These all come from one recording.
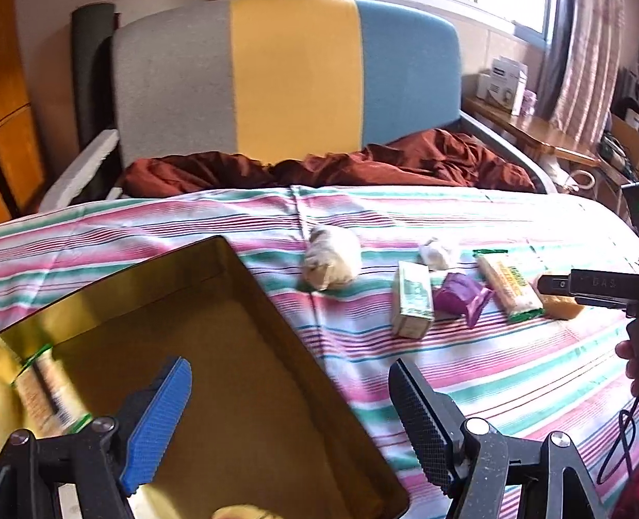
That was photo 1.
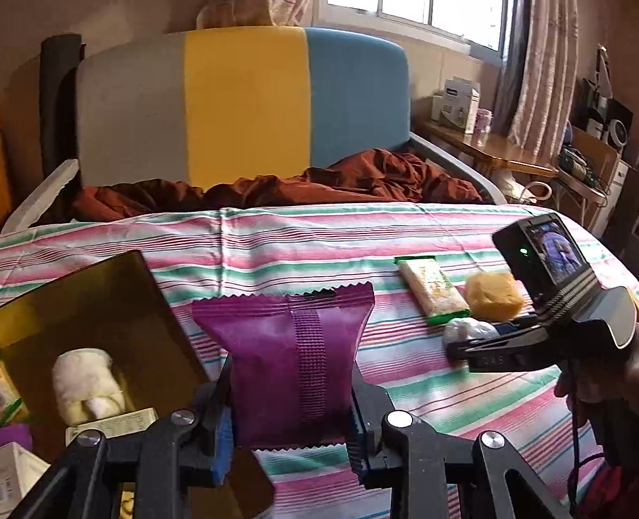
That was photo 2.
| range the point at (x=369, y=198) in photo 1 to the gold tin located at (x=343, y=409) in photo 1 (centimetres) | 33.0 |
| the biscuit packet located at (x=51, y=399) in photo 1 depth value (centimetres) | 17.8 |
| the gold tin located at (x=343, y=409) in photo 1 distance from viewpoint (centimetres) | 18.4 |
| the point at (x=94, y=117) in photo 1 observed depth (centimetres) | 77.2 |
